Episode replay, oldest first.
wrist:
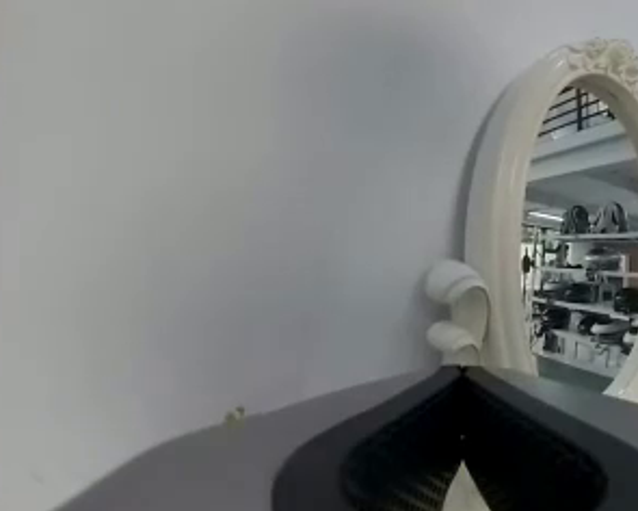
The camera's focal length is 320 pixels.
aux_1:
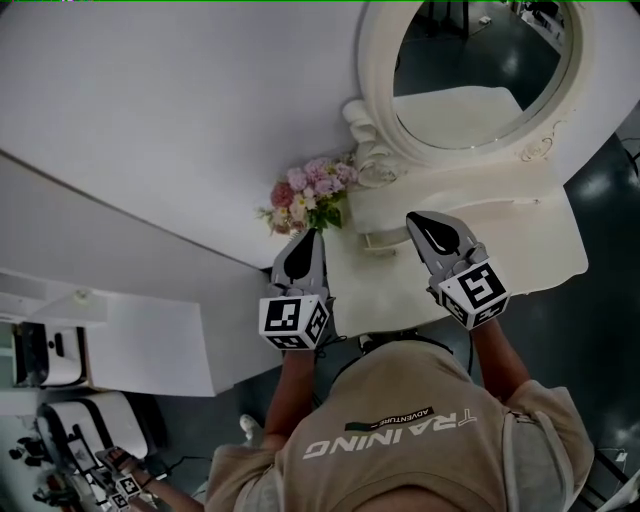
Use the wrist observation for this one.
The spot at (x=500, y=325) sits 30 centimetres from the camera.
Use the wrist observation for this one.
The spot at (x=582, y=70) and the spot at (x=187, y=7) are 51 centimetres apart.
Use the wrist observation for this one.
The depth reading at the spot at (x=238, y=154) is 31 centimetres.
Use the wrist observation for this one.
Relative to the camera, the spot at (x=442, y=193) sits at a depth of 35 centimetres.
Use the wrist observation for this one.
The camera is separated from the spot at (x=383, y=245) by 34 centimetres.
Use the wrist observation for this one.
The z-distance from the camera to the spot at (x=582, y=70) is 31 centimetres.
